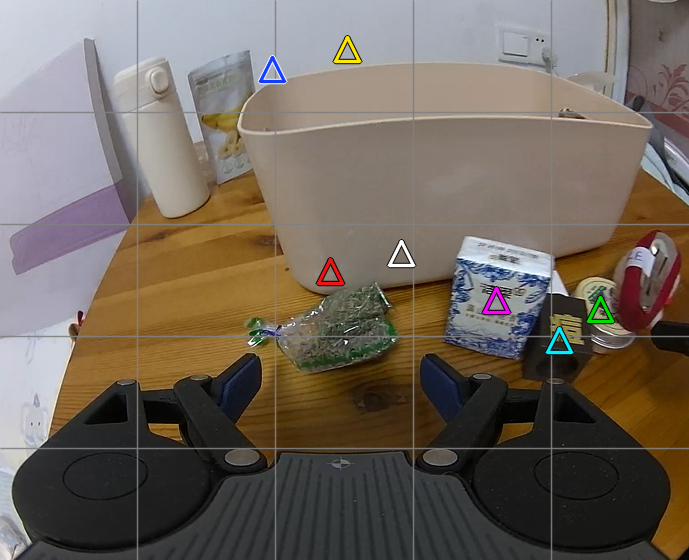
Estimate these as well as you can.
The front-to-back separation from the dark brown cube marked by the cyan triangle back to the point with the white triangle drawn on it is 2.0 inches.
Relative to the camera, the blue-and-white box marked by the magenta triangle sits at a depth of 6.0 inches.
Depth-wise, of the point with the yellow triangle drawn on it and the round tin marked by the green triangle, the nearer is the round tin marked by the green triangle.
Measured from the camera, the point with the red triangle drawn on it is 8.0 inches away.
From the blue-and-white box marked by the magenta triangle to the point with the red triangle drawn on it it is 3.9 inches.
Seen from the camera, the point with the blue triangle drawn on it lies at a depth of 20.2 inches.
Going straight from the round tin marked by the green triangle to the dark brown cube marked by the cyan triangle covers 2.2 inches.
